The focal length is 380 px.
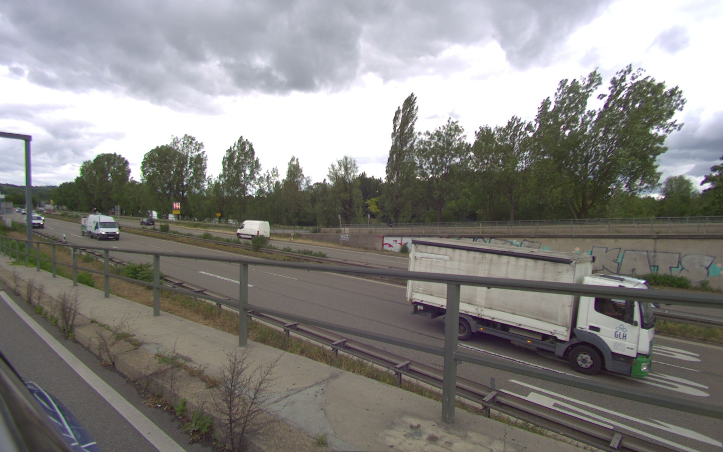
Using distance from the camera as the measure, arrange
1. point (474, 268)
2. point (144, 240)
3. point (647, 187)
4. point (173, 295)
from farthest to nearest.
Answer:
point (144, 240)
point (647, 187)
point (173, 295)
point (474, 268)

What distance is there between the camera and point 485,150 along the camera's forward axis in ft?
131

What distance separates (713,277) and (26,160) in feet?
147

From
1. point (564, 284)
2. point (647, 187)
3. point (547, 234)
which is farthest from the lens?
point (647, 187)

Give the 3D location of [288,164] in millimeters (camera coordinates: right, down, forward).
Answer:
(-14343, -12365, 79550)

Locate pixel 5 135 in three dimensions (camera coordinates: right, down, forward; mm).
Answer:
(-21662, -5354, 23250)

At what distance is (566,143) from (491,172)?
802 centimetres

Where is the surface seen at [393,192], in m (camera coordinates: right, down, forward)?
(5.65, -4.69, 56.72)

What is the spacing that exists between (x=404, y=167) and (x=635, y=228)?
2861cm

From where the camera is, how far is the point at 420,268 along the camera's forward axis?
13.4 m

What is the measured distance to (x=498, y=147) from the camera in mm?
39216

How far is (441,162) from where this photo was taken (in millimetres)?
45934

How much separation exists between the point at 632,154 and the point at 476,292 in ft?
115

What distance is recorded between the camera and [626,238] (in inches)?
1076

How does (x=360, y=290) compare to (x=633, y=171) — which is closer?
(x=360, y=290)

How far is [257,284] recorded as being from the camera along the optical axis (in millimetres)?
20768

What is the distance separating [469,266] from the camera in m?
12.2

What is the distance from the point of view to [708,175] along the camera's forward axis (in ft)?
109

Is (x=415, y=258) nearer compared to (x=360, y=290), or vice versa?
(x=415, y=258)

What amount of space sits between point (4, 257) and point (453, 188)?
37662 millimetres

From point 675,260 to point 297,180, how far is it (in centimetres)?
5867

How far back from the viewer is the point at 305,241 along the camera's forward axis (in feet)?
166
